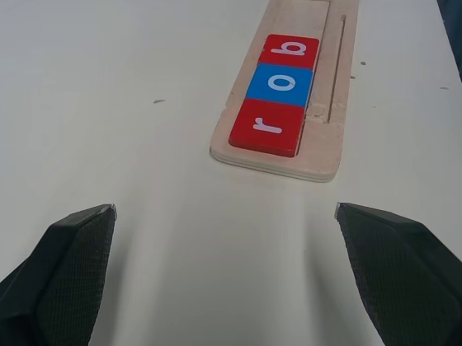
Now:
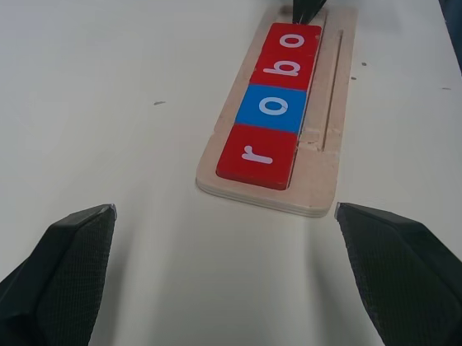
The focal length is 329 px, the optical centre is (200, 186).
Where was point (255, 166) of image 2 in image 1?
[265, 136]
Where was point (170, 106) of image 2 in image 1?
[182, 85]
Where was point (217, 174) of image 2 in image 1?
[230, 143]
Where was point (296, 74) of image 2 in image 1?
[302, 54]
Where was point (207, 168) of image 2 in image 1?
[220, 138]
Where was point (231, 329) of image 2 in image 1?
[246, 279]
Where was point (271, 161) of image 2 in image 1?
[280, 130]
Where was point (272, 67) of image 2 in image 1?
[280, 47]
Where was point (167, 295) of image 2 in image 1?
[185, 250]
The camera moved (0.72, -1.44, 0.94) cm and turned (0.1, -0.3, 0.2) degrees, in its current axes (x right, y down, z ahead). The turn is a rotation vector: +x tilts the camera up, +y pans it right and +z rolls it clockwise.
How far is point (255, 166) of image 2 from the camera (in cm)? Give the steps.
In image 1: (265, 136)
Lens distortion: small
Corrected for the turn = (265, 136) rotated by (-0.1, 0.3, -0.2) degrees = (267, 136)
Parallax in y = 136 - 166 = -30 px
Pixels from centre = 136 - 186 = -50 px
Depth = (focal length × move down - pixels from centre × move ahead) / parallax = (329 × (-1.44) - (-50) × 0.94) / (-30) = (-473.76 - (-47)) / (-30) = -426.76 / (-30) = 14.2 cm
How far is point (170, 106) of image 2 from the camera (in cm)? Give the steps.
In image 1: (182, 85)
Lens distortion: small
Corrected for the turn = (182, 85) rotated by (-0.1, 0.3, -0.2) degrees = (183, 86)
Parallax in y = 86 - 106 = -20 px
Pixels from centre = 86 - 186 = -100 px
Depth = (focal length × move down - pixels from centre × move ahead) / parallax = (329 × (-1.44) - (-100) × 0.94) / (-20) = (-473.76 - (-94)) / (-20) = -379.76 / (-20) = 19.0 cm
